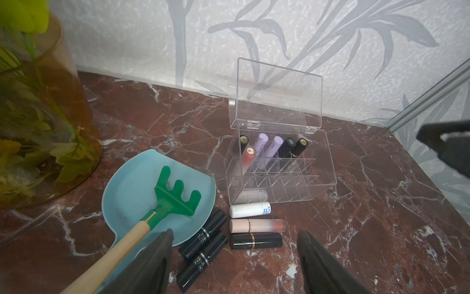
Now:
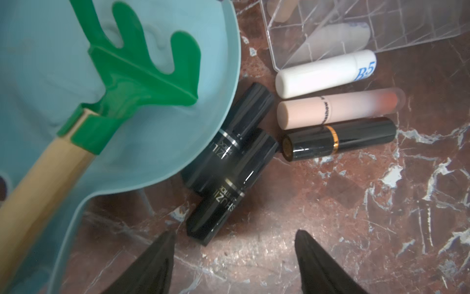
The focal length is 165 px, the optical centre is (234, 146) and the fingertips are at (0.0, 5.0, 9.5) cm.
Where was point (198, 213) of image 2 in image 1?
[182, 271]
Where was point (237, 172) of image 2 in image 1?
[207, 250]
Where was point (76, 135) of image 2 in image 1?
[149, 220]
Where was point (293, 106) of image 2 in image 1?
[235, 222]
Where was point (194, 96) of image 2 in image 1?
[193, 212]
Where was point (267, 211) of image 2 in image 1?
[219, 283]
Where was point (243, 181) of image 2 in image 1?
[209, 256]
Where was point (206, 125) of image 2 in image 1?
[195, 225]
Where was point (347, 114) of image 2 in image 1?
[259, 229]
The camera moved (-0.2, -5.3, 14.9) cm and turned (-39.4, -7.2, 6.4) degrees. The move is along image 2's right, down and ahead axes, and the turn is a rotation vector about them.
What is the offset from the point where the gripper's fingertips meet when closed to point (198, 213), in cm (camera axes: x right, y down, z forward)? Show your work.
Same point in image 1: (182, 271)
Lens distortion: small, but non-square pixels can throw off triangulation
Depth by eye: about 10.0 cm
Right of the camera: about -2.2 cm
Down from the camera: about 3.8 cm
Offset = (right, down, depth) - fingertips = (-2.2, 3.8, 10.0) - (0.0, 5.0, 9.5) = (-2.2, -1.2, 0.5) cm
Between the fingers? maybe
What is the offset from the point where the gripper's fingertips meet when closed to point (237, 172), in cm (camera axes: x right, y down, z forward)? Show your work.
Same point in image 1: (207, 250)
Lens distortion: small, but non-square pixels can throw off triangulation
Depth by eye: about 10.2 cm
Right of the camera = (x - centre x) * depth / focal length = (237 - 234) * 10.2 / 165 = 0.2 cm
Down from the camera = (y - centre y) * depth / focal length = (172 - 146) * 10.2 / 165 = 1.6 cm
Offset = (right, down, depth) - fingertips = (0.2, 1.6, 10.2) - (0.0, 5.0, 9.5) = (0.2, -3.4, 0.7) cm
Between the fingers? no
